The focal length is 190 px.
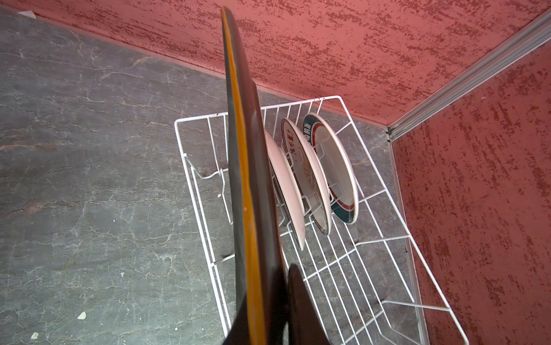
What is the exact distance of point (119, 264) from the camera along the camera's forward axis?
0.986 feet

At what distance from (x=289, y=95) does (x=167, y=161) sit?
0.35m

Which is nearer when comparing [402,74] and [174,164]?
[174,164]

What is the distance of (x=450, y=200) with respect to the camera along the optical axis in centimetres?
45.8

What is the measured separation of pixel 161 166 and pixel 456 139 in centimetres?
67.0

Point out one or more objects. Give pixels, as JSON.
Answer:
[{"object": "teal-rimmed plate", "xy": [336, 173]}, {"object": "sunburst plate", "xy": [307, 179]}]

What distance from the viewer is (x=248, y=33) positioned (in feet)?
1.36

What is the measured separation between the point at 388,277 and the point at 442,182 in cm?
26.4

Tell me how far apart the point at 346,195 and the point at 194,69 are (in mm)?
440

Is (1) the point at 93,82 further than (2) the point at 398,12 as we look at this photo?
Yes

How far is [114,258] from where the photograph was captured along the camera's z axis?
30.1 cm

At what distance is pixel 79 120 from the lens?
0.36 metres

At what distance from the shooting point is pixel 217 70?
19.43 inches

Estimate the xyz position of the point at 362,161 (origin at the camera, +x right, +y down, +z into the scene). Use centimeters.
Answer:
(24.5, -1.7, 52.4)

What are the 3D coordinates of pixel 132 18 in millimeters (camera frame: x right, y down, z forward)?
(-299, -298, 413)

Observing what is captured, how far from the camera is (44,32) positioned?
400 millimetres

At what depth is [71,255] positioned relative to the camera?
11.35 inches

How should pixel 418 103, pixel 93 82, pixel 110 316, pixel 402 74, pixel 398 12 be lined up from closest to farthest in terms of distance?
pixel 110 316, pixel 398 12, pixel 93 82, pixel 402 74, pixel 418 103
